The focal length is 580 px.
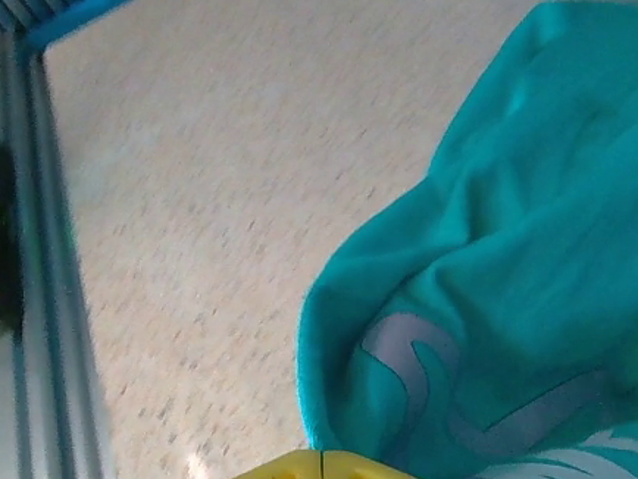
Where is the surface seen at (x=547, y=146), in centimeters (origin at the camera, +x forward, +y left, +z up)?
(28.1, -11.1, 4.5)

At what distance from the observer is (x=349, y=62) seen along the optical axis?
42.1 centimetres

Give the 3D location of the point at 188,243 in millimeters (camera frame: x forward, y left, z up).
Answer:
(367, 83, -3)

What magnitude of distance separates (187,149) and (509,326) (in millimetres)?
279

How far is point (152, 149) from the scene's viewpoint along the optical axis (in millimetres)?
434

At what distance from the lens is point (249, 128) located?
413 millimetres

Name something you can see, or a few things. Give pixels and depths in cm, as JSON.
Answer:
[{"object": "cloth", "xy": [534, 438], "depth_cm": 21.2}]

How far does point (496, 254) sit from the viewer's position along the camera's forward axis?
0.231m

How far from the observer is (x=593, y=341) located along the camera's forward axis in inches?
8.75

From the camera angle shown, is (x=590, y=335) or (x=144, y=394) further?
(x=144, y=394)

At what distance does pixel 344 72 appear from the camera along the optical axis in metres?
0.415

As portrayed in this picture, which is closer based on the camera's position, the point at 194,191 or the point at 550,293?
the point at 550,293

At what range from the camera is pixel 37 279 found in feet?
1.287

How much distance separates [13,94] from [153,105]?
18.0 centimetres

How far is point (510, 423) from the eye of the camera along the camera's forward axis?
8.45 inches

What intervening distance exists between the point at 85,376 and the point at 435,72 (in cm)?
29.2

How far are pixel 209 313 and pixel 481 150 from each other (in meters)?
0.173

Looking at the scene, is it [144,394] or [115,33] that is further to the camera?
[115,33]
